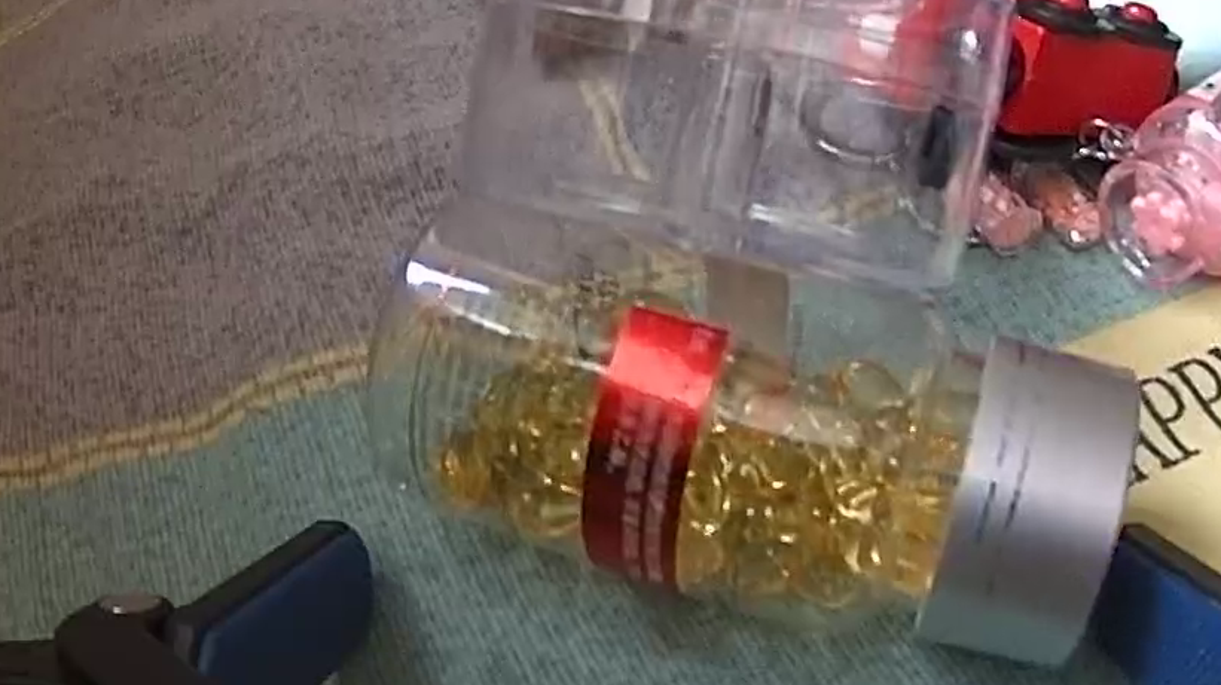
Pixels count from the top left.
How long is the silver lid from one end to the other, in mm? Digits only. 36
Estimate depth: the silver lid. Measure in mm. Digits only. 115
